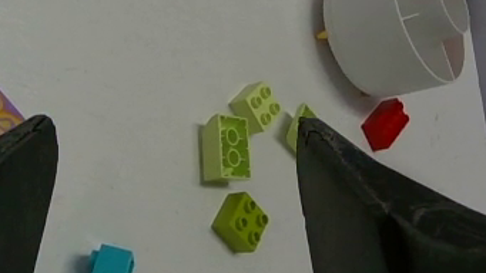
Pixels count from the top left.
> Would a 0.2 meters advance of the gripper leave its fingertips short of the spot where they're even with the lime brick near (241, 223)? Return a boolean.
False
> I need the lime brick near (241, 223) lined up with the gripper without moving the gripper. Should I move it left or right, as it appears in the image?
Left
